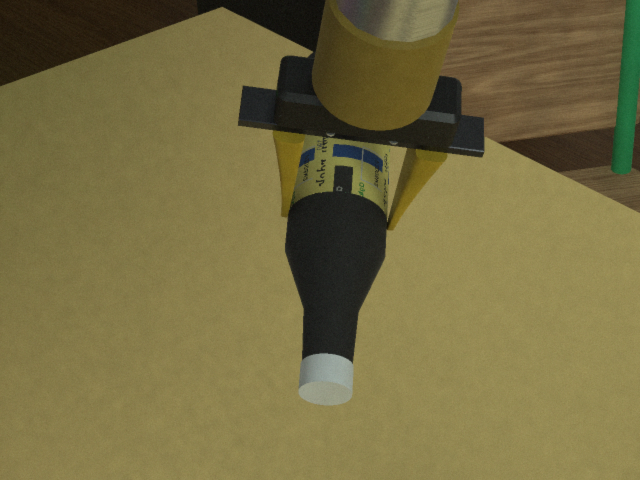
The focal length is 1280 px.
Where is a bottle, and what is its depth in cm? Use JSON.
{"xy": [335, 254], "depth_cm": 72.8}
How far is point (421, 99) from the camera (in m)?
0.634
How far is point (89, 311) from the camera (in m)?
1.050
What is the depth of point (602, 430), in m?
0.899
